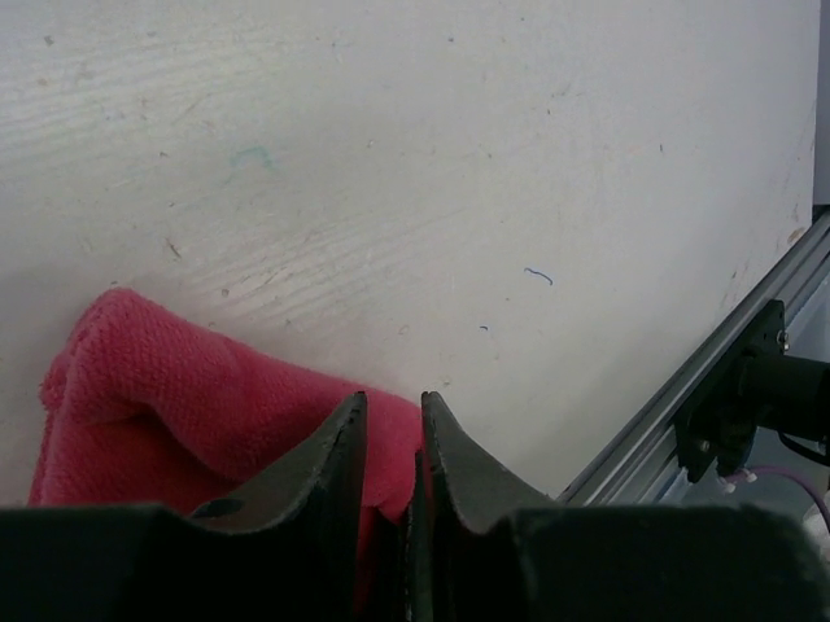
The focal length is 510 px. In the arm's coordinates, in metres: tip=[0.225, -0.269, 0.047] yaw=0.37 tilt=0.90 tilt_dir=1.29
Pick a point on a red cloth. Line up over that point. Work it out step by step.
Red cloth: pixel (169, 414)
Spot straight below the gripper: (323, 365)
Gap right in the picture ≈ -0.057 m
Gap up in the picture ≈ 0.004 m
Picture right, in the arm's axes = (cos(yaw), sin(yaw)) = (cos(0.37), sin(0.37)) = (0.932, 0.362)
Picture up, in the arm's axes = (-sin(yaw), cos(yaw)) = (-0.362, 0.932)
Move = gap right × picture right + gap up × picture up = -0.057 × (0.932, 0.362) + 0.004 × (-0.362, 0.932) = (-0.055, -0.017) m
Target = tip + move = (0.225, -0.269) + (-0.055, -0.017) = (0.170, -0.286) m
Length of the move = √((-0.055)² + (-0.017)²) = 0.058 m
Lined up already (within 0.02 m)? 0.058 ≥ 0.02, so no
